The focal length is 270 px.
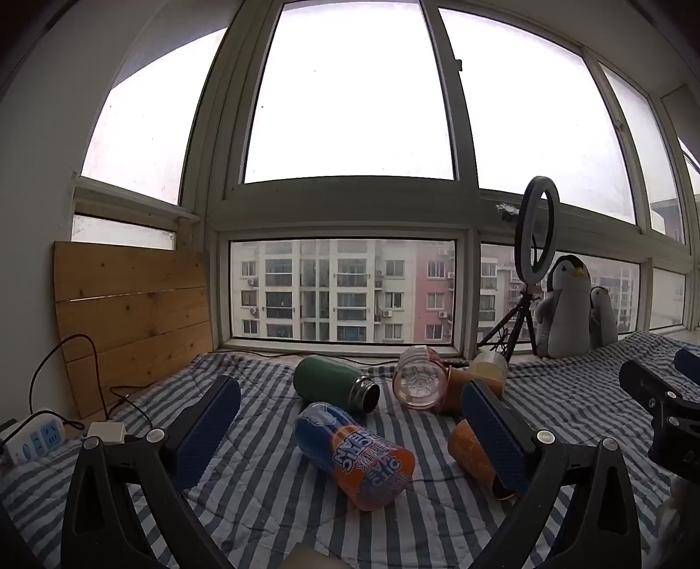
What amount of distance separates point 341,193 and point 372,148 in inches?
6.51

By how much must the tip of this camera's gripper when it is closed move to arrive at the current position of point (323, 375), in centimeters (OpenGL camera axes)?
(-4.1, -7.9, -24.8)

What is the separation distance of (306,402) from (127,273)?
409 millimetres

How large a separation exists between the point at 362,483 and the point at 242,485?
12.2 cm

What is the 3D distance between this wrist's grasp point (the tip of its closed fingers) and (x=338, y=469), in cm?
12.5

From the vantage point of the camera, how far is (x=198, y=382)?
42.9cm

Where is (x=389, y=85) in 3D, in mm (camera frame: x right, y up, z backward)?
(115, 643, -625)

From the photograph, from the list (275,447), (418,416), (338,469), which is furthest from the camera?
(418,416)

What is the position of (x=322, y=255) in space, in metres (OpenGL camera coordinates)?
(-0.077, 0.112, -0.713)

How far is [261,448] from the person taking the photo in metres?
0.27

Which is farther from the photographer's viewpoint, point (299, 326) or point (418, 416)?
point (299, 326)

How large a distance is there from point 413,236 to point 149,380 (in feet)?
2.30

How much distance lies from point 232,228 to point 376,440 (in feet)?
2.15

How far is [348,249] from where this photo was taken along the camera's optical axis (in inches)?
27.77

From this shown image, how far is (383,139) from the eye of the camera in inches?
25.34

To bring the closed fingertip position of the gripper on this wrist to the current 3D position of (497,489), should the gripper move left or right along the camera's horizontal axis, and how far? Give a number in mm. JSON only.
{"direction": "right", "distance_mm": 137}

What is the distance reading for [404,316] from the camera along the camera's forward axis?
2.339 ft

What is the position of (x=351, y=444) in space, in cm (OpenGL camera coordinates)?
(0.0, -12.5, -20.4)

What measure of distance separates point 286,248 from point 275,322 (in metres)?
0.21

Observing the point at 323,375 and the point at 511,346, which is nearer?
the point at 323,375

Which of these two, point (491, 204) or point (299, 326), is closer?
point (491, 204)

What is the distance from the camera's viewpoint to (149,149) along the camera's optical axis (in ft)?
1.45

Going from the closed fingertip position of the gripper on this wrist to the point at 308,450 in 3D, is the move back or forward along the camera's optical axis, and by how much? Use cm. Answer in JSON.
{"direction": "forward", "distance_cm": 10.1}

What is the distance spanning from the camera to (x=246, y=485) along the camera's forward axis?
0.650 ft

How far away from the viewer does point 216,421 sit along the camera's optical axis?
0.08 metres

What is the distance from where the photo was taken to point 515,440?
0.206 feet

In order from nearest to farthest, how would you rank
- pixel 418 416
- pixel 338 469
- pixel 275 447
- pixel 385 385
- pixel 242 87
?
1. pixel 338 469
2. pixel 275 447
3. pixel 418 416
4. pixel 385 385
5. pixel 242 87
